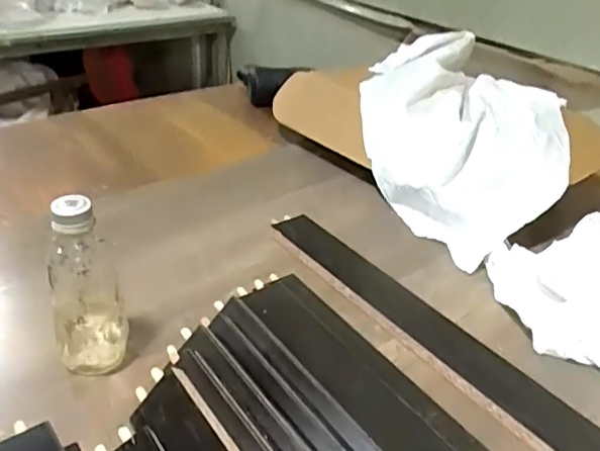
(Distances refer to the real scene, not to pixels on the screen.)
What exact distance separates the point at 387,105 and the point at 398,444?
46.7 cm

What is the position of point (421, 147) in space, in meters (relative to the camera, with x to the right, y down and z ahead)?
(0.155, -0.099, 0.720)

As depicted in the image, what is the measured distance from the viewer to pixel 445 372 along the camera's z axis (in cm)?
52.1

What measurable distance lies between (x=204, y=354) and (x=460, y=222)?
37.4 cm

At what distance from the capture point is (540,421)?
18.74 inches

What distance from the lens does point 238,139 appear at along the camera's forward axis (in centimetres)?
110.8

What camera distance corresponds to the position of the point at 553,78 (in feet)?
3.370

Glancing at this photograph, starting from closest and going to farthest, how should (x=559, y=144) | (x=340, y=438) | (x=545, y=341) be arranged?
(x=340, y=438) < (x=545, y=341) < (x=559, y=144)

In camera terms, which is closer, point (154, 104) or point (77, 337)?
point (77, 337)

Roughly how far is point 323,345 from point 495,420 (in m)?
0.159

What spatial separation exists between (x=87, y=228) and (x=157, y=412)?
0.504ft

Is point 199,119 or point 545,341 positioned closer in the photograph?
point 545,341

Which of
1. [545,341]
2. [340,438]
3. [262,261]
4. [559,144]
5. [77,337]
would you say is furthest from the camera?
[559,144]

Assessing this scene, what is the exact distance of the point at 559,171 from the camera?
704 millimetres

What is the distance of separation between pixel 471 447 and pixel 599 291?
24.1 centimetres

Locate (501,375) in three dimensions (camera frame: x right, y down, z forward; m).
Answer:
(0.184, 0.137, 0.518)

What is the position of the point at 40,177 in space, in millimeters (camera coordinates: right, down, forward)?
(-472, -87, 1034)

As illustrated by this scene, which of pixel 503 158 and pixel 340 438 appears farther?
pixel 503 158

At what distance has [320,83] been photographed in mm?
912

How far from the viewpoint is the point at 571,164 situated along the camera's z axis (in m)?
0.718

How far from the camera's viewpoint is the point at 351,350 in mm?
512

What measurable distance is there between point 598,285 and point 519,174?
6.59 inches

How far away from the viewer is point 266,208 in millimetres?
745
